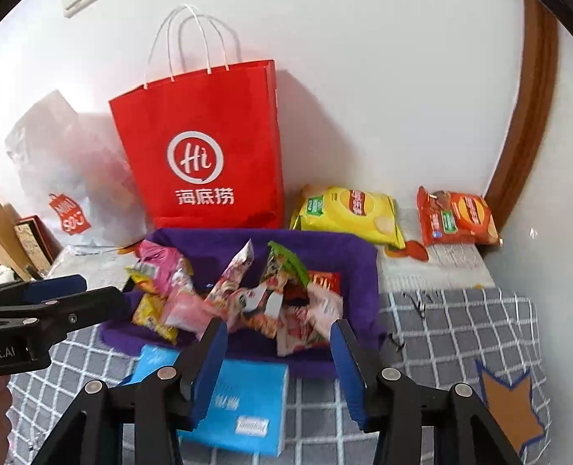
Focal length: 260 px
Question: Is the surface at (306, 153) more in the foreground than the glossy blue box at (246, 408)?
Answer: no

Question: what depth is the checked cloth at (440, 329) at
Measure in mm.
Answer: 274 millimeters

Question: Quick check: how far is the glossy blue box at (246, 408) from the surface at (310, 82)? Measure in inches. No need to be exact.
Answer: 17 inches

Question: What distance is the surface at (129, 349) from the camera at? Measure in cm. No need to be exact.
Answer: 25 centimeters

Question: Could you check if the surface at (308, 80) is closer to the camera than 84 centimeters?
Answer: yes

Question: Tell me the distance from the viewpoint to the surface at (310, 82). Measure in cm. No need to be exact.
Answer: 35 centimeters

